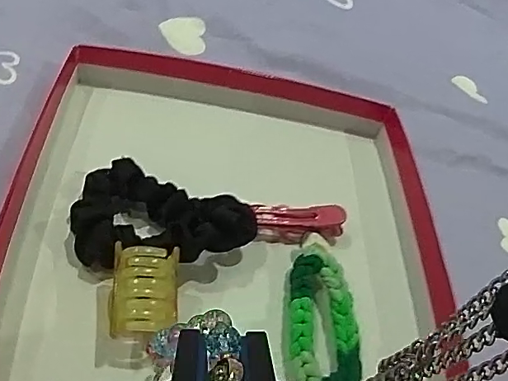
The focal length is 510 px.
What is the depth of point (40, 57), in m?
0.291
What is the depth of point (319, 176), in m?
0.299
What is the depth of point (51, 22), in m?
0.309
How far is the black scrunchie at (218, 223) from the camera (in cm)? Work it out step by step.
True span ~ 8.1 cm
Opposite edges: (69, 218), (240, 201)
Span in the image = sqrt((240 - 69)**2 + (218 - 201)**2) = 172 px
Distance from the camera = focal length * true span / span in the image = 510 * 8.1 / 172 = 24.0 cm
